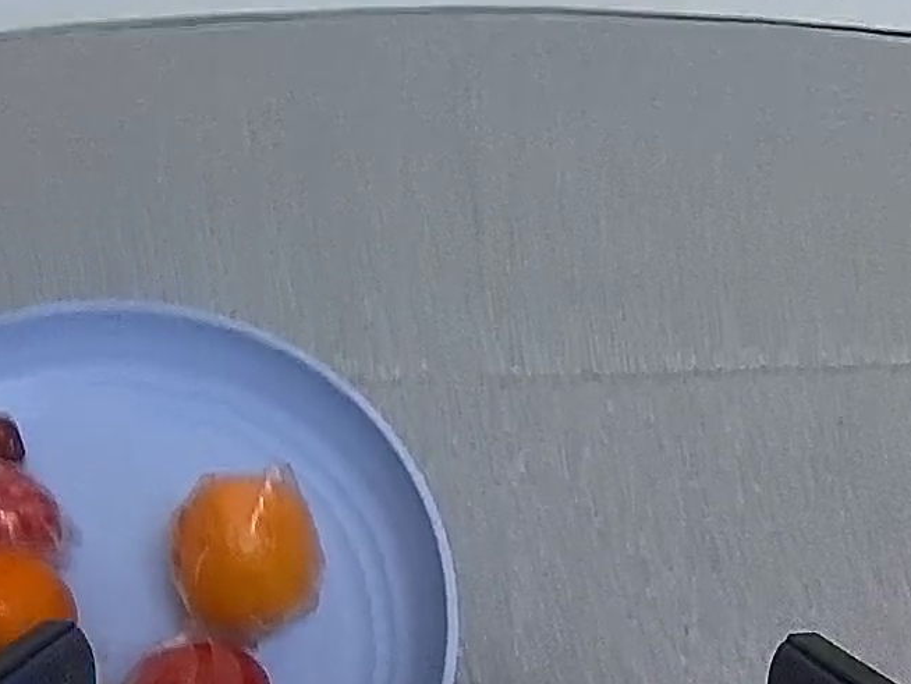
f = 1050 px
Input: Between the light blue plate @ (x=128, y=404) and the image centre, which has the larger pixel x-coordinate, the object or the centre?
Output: the centre
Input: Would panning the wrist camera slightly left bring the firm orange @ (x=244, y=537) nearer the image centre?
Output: yes
